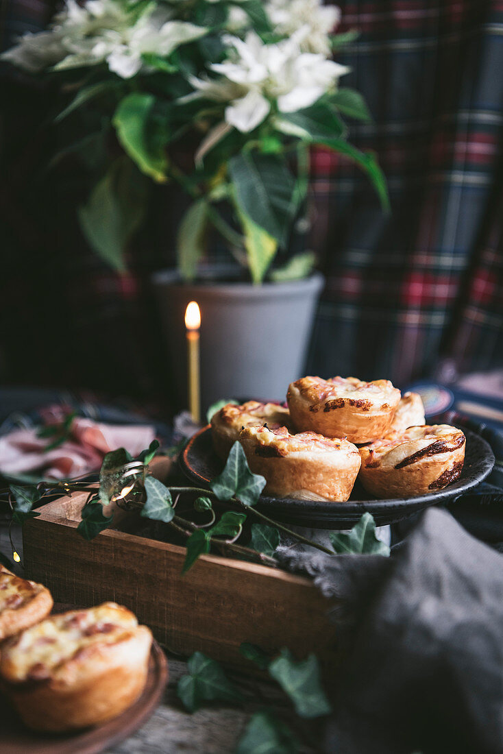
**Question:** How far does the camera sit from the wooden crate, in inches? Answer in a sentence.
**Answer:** The wooden crate sits about 17.6 in away.

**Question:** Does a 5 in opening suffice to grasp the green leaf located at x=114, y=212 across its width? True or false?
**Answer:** True

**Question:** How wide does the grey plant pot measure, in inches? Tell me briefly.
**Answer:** Best guess: 5.9 in.

